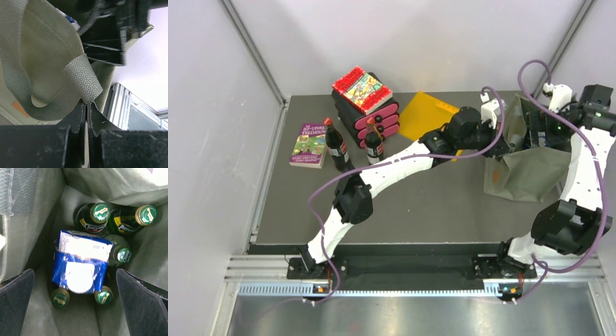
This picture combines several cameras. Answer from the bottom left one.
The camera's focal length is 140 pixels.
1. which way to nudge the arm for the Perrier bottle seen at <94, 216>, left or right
right
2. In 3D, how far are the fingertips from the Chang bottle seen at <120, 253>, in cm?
approx. 10 centimetres
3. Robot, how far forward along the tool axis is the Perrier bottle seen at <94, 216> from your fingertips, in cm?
approx. 8 centimetres
